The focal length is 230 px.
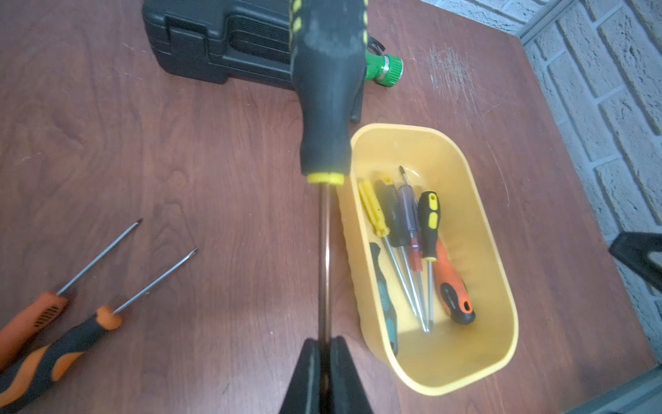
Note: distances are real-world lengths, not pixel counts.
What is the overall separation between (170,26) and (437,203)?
32.9 cm

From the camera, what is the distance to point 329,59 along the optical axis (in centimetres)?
7.1

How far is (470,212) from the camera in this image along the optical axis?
28.4 centimetres

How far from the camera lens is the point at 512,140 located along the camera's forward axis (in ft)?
1.47

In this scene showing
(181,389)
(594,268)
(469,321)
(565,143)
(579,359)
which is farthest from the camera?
(565,143)

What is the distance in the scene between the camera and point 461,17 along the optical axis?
529mm

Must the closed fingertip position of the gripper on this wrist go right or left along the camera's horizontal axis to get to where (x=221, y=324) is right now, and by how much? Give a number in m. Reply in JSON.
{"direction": "left", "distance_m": 0.095}

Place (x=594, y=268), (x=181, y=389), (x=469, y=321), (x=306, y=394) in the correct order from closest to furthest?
(x=306, y=394), (x=181, y=389), (x=469, y=321), (x=594, y=268)

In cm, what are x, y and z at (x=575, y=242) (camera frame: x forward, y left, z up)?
(41.9, -45.3, -5.1)

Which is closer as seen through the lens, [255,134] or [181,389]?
[181,389]

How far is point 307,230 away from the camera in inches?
10.29

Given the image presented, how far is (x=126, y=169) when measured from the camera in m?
0.22

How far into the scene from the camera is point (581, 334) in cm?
35.6

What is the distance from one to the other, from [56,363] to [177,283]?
8.0 centimetres

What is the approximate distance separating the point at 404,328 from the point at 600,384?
34.2cm

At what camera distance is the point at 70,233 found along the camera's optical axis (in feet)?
0.64

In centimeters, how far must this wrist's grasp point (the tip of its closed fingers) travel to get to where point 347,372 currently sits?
2.6

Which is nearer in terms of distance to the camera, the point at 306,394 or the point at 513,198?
the point at 306,394

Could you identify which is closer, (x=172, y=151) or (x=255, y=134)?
(x=172, y=151)

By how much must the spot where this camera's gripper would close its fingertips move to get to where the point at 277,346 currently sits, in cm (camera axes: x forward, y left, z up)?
(12.5, 4.6, -6.9)

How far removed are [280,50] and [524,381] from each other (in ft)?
1.61

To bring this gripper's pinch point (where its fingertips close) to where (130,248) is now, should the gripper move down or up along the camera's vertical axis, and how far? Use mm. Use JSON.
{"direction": "up", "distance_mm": 21}

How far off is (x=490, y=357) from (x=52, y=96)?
1.564 ft

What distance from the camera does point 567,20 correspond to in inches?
21.63

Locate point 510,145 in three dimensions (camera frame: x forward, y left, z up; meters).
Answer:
(0.441, -0.352, 0.120)

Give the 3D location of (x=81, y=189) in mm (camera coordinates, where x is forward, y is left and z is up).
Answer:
(205, 216, 19)

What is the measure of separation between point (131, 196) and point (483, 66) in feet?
2.13
